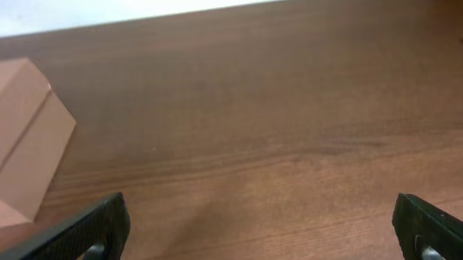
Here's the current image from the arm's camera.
The cardboard container at pixel (33, 123) lies roughly 301 mm from the fingertips.
